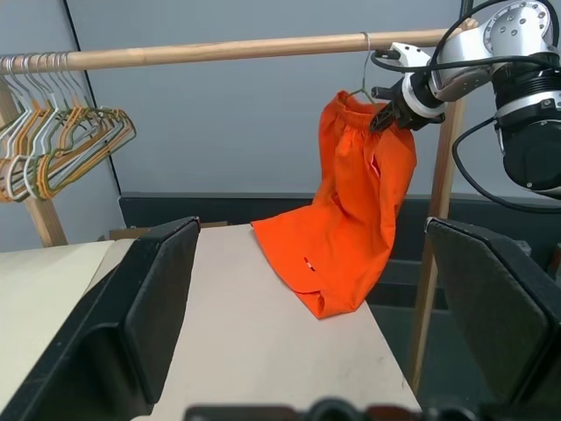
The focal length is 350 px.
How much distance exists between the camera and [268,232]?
61.1 centimetres

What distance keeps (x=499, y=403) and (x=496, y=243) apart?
34mm

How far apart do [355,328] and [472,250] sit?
1.186ft

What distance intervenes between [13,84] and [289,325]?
2.002ft

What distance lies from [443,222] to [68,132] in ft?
2.25

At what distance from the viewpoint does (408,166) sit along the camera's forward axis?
0.51 meters

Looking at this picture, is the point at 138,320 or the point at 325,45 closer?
the point at 138,320

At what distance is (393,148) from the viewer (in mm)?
506

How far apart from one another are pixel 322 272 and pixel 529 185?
0.28m

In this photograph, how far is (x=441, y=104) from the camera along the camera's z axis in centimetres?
43.8

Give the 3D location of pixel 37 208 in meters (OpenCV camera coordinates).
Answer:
(-0.472, -0.007, 0.663)

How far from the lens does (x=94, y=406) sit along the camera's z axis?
0.06 meters

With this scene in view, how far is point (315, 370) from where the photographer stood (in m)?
0.37

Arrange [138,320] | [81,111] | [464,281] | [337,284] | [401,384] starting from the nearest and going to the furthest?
[138,320], [464,281], [401,384], [337,284], [81,111]

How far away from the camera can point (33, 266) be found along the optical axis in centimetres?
60.6

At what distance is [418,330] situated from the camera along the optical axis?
79.9 cm

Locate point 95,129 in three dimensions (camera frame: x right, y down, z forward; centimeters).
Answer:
(-37.8, -16.8, 69.9)

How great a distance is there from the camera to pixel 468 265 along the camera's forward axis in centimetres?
8.4

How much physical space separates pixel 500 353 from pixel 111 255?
2.122 feet

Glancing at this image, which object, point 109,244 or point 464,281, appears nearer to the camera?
point 464,281

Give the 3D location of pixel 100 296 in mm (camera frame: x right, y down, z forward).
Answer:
(-34, 16, 65)

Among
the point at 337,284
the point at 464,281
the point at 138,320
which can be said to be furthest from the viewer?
the point at 337,284

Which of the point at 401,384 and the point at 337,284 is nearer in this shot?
the point at 401,384
